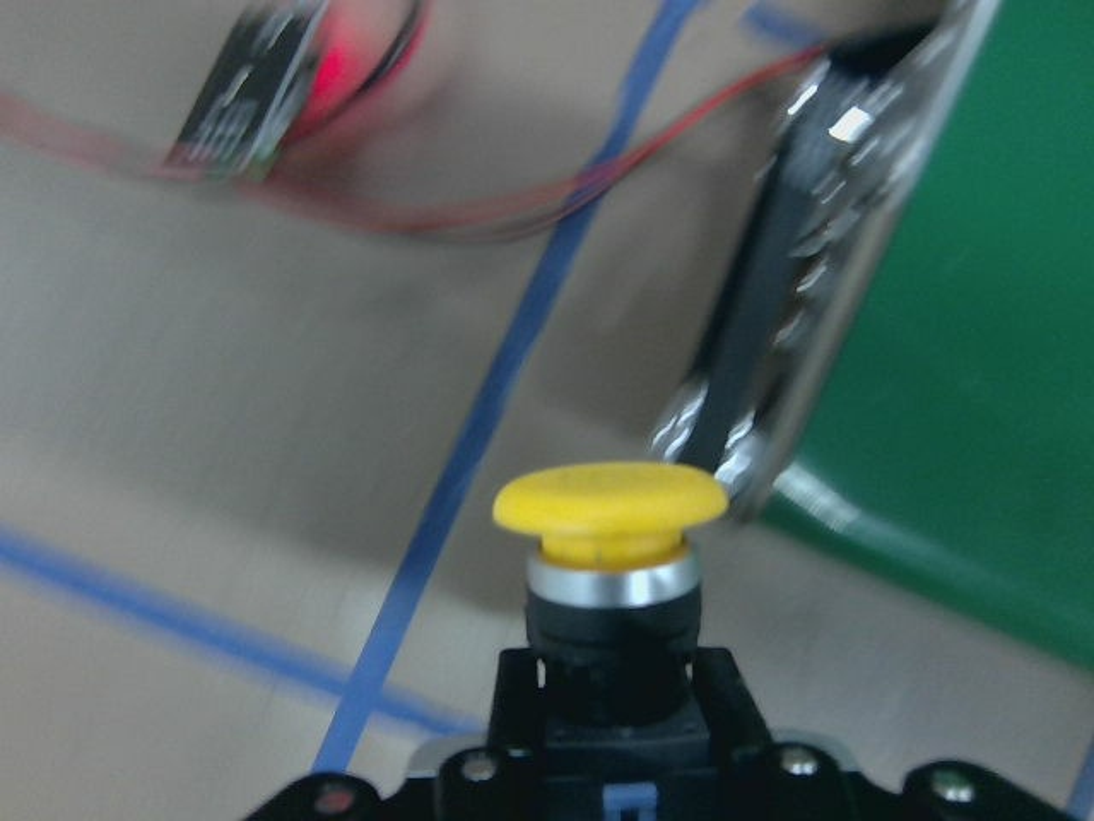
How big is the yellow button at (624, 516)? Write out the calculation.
True size ~ 3.7 cm
Endpoints: (494, 516), (717, 516)
Size in the image = 717 - 494 = 223 px
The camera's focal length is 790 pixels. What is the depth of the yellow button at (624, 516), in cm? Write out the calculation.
Depth = focal length * true size / size in the image = 790 * 3.7 / 223 = 13.1 cm
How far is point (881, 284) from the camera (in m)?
0.19
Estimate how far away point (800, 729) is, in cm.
26.0
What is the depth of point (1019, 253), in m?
0.19
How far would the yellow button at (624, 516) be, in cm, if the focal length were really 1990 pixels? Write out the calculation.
Depth = focal length * true size / size in the image = 1990 * 3.7 / 223 = 33.0 cm
